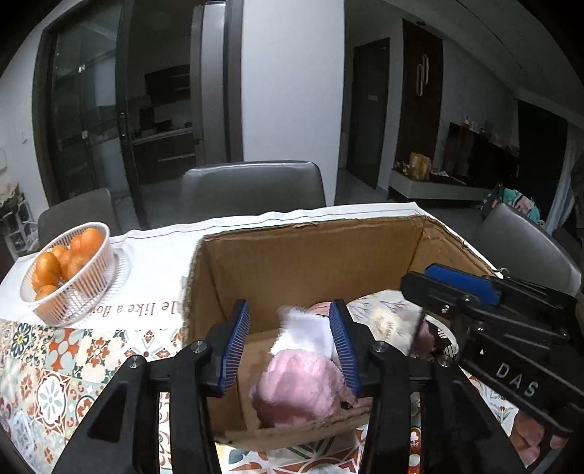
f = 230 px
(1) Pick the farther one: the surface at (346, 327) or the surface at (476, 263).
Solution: surface at (476, 263)
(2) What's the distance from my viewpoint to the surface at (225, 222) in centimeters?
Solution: 48.3
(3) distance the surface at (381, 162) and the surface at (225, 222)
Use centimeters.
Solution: 254.8
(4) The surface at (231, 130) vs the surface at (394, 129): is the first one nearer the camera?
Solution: Yes
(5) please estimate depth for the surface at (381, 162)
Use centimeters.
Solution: 245.1
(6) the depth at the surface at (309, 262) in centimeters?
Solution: 20.4
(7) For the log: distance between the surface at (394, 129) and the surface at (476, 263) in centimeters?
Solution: 253.3
